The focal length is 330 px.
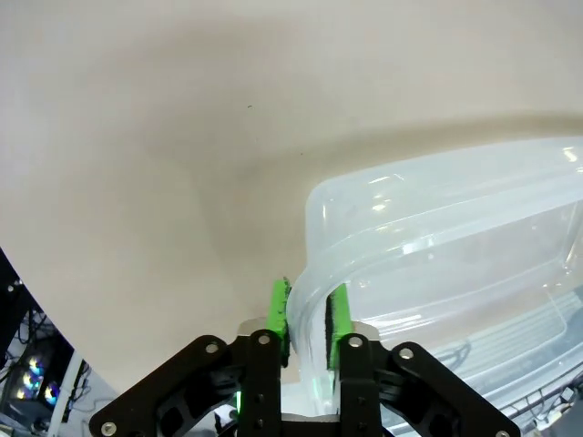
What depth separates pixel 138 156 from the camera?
0.179 m

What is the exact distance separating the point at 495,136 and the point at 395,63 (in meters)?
0.091

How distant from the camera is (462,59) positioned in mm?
166

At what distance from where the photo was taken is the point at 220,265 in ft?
0.738

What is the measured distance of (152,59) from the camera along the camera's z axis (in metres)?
0.152

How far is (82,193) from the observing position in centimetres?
18.6

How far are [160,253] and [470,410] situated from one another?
7.97 inches

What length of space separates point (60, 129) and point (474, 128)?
26.4 cm

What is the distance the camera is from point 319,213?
0.208m

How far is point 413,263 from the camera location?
0.234 metres

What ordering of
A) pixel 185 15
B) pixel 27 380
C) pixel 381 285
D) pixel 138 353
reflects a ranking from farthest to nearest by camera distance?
1. pixel 27 380
2. pixel 138 353
3. pixel 381 285
4. pixel 185 15

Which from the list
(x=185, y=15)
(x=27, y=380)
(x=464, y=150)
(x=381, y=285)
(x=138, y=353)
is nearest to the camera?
(x=185, y=15)

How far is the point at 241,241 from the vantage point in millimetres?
217

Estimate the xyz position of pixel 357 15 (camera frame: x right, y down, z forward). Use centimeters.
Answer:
(3.6, -11.2, 15.1)

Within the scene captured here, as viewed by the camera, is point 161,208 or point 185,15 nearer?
point 185,15

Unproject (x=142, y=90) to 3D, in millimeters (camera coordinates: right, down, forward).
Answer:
(-82, -74, 160)

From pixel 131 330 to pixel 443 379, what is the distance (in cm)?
25.3

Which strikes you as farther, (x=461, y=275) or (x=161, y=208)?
(x=461, y=275)

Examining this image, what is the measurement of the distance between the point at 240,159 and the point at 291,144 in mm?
30

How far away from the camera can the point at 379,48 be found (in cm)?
16.1

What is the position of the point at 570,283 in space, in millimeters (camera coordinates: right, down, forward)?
(314, 68, 271)

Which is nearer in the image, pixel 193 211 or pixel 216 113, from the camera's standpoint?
pixel 216 113

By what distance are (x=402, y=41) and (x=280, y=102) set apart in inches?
3.09
